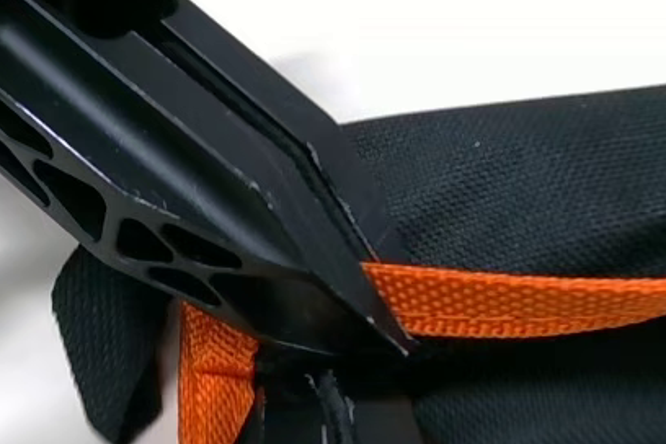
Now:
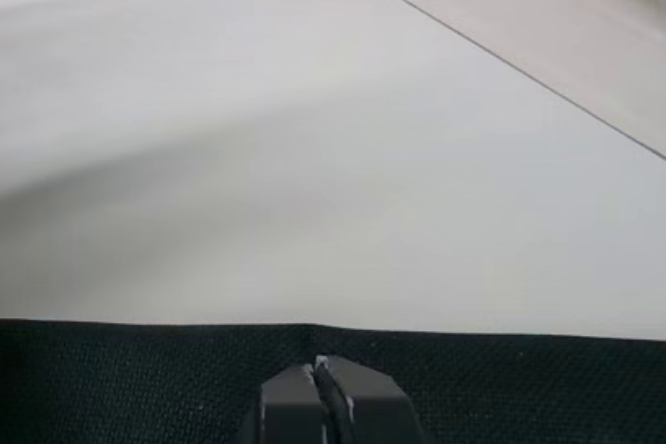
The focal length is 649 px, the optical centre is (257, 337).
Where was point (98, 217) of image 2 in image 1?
hidden
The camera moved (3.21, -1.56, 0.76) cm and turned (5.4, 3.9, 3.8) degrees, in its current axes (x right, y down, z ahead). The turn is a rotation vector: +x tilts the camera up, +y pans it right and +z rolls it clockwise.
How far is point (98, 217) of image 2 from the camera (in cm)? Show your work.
Same point in image 1: hidden, so can't triangulate
Depth ≈ 15.9 cm
